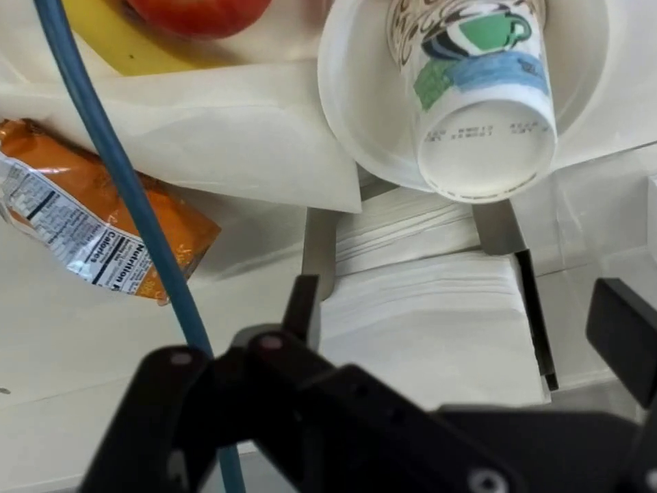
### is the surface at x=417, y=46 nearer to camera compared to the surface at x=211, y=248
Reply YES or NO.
YES

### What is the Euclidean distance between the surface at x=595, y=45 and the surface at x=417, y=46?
3.6 inches

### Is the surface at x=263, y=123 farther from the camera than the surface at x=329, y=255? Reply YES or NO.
NO

